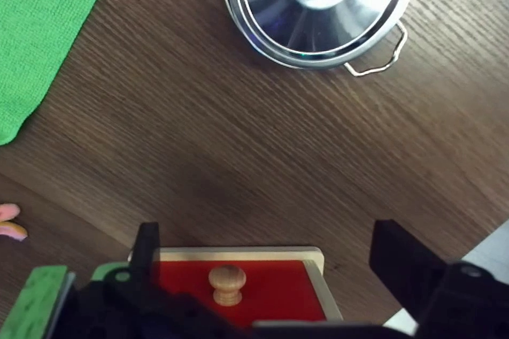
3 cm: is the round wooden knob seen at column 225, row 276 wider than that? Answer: no
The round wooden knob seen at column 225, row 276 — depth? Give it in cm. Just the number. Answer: 24.5
